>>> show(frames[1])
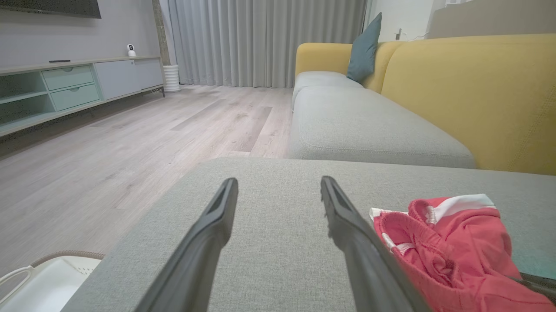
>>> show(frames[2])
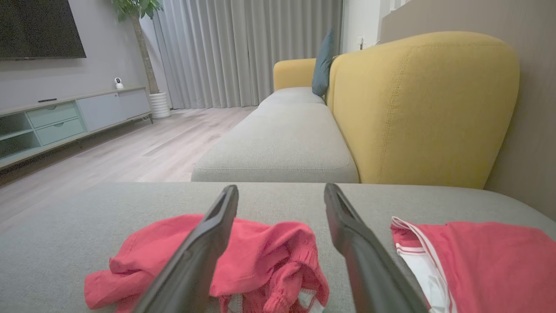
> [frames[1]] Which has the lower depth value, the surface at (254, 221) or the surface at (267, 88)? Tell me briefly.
The surface at (254, 221) is closest.
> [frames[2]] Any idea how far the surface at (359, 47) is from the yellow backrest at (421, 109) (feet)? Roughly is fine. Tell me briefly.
Somewhere around 6 ft.
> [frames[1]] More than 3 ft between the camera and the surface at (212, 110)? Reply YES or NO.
YES
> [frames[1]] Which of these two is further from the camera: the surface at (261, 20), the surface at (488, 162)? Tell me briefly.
The surface at (261, 20) is the more distant one.
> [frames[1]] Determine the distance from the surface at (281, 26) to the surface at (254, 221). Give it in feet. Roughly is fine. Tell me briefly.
Around 12 ft.
